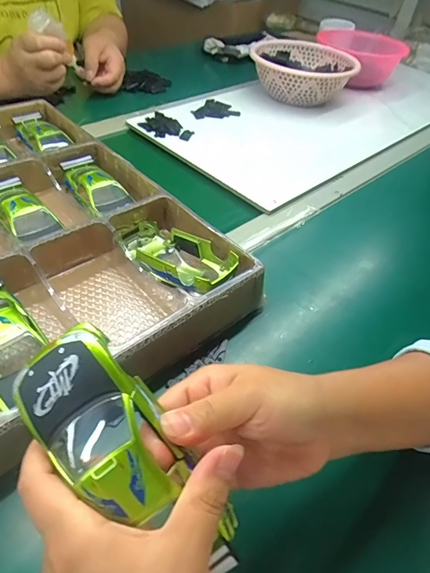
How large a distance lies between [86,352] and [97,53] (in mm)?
673

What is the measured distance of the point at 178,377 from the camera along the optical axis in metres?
0.330

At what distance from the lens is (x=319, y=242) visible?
0.475 meters

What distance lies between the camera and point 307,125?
77.6cm

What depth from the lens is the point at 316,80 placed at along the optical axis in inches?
26.28

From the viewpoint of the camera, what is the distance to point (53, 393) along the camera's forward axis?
18.4 cm

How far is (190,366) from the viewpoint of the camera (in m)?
0.337

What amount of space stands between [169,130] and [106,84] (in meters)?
0.176

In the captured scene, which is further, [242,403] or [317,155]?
[317,155]

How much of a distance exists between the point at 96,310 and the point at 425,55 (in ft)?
3.536

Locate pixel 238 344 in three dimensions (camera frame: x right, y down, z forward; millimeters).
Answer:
(22, 54, 360)

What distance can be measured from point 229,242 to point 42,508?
26.9 centimetres

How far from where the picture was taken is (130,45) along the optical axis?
1479 mm

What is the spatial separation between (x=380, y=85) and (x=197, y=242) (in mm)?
770

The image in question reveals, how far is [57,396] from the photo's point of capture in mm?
183

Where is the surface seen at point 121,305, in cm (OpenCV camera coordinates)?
(-8.9, 1.8, 36.9)

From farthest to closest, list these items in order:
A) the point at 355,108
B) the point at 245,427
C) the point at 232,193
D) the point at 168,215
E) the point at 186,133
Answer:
the point at 355,108 > the point at 186,133 > the point at 232,193 > the point at 168,215 > the point at 245,427

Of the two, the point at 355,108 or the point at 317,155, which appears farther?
the point at 317,155

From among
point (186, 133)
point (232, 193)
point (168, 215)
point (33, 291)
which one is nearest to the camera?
point (33, 291)

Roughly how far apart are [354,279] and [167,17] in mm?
1234

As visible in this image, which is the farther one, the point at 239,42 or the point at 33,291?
the point at 239,42

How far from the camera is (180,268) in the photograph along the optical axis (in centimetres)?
40.6

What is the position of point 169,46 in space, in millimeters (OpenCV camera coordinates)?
(-156, -822, 1333)
